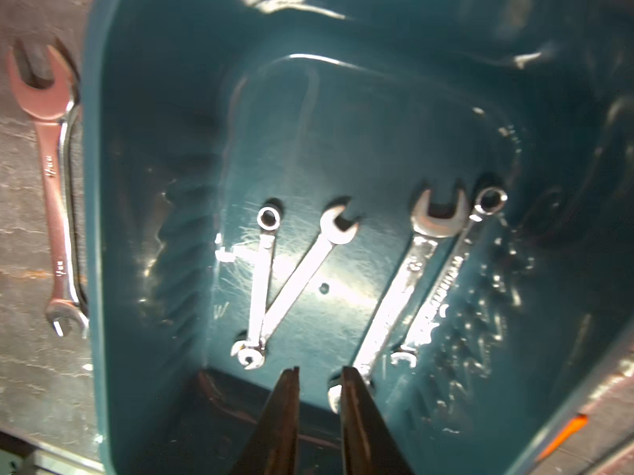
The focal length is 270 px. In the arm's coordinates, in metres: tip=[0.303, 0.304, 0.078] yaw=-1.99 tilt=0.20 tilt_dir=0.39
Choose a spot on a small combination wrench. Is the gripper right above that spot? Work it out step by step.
Small combination wrench: at (49, 104)
Spot straight below the gripper: (334, 290)
Gap right in the image ≈ -0.157 m
Gap up in the image ≈ 0.093 m
Image right, in the arm's axes = (cos(yaw), sin(yaw)) = (cos(-1.99), sin(-1.99)) = (-0.407, -0.913)
Image up, in the arm's axes = (-sin(yaw), cos(yaw)) = (0.913, -0.407)
Move = gap right × image right + gap up × image up = -0.157 × (-0.407, -0.913) + 0.093 × (0.913, -0.407) = (0.149, 0.105) m
New position = tip + move = (0.303, 0.304) + (0.149, 0.105) = (0.452, 0.409) m
Length of the move = √(0.149² + 0.105²) = 0.182 m
Lined up (within 0.02 m)? 0.182 ≥ 0.02, so no
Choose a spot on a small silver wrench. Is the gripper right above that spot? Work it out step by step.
Small silver wrench: at (491, 200)
Spot straight below the gripper: (334, 290)
Gap right in the image ≈ 0.073 m
Gap up in the image ≈ 0.052 m
Image right, in the arm's axes = (cos(yaw), sin(yaw)) = (cos(-1.99), sin(-1.99)) = (-0.407, -0.913)
Image up, in the arm's axes = (-sin(yaw), cos(yaw)) = (0.913, -0.407)
Move = gap right × image right + gap up × image up = 0.073 × (-0.407, -0.913) + 0.052 × (0.913, -0.407) = (0.018, -0.088) m
New position = tip + move = (0.303, 0.304) + (0.018, -0.088) = (0.321, 0.216) m
Length of the move = √(0.018² + (-0.088)²) = 0.090 m
Lined up (within 0.02 m)? 0.090 ≥ 0.02, so no
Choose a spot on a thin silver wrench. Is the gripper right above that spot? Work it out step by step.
Thin silver wrench: at (247, 348)
Spot straight below the gripper: (334, 290)
Gap right in the image ≈ -0.053 m
Gap up in the image ≈ -0.041 m
Image right, in the arm's axes = (cos(yaw), sin(yaw)) = (cos(-1.99), sin(-1.99)) = (-0.407, -0.913)
Image up, in the arm's axes = (-sin(yaw), cos(yaw)) = (0.913, -0.407)
Move = gap right × image right + gap up × image up = -0.053 × (-0.407, -0.913) + (-0.041) × (0.913, -0.407) = (-0.016, 0.065) m
New position = tip + move = (0.303, 0.304) + (-0.016, 0.065) = (0.287, 0.369) m
Length of the move = √((-0.016)² + 0.065²) = 0.067 m
Lined up (within 0.02 m)? 0.067 ≥ 0.02, so no
